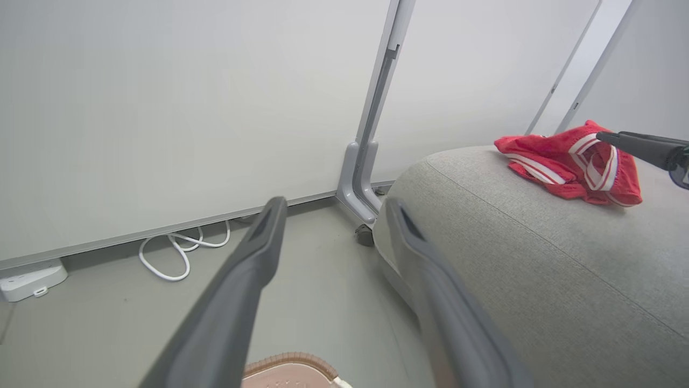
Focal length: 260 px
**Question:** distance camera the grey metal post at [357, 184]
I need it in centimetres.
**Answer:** 85.6 centimetres

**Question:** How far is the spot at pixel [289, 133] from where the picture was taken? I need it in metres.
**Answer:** 0.618 metres

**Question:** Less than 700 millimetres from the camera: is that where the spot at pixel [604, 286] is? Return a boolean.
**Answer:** true

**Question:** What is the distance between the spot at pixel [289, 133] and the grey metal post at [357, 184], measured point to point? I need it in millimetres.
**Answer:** 316 millimetres

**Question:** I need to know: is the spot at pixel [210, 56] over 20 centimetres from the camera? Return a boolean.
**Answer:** true

